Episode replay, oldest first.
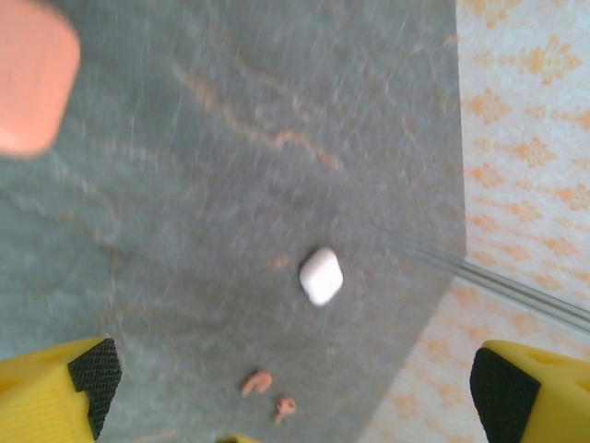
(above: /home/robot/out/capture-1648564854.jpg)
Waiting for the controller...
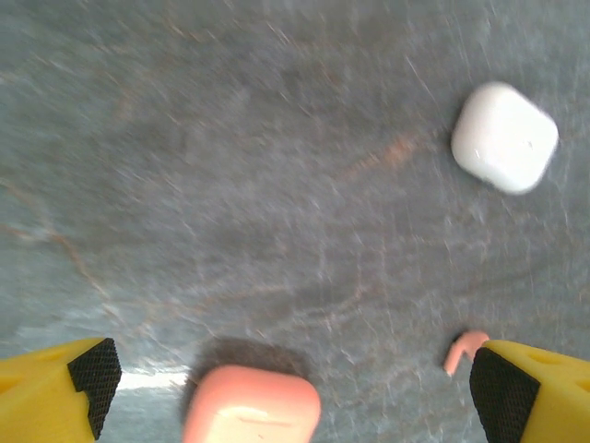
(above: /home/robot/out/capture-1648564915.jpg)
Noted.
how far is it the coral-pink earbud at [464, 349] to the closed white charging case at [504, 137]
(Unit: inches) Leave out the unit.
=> 4.8
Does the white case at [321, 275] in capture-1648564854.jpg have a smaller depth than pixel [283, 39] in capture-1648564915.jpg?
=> No.
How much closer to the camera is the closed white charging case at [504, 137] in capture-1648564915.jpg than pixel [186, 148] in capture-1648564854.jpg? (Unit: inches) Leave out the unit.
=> 1.7
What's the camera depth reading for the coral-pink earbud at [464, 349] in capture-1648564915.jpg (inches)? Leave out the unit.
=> 8.4
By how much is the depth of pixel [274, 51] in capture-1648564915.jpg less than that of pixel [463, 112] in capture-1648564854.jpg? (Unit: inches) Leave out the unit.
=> 14.2
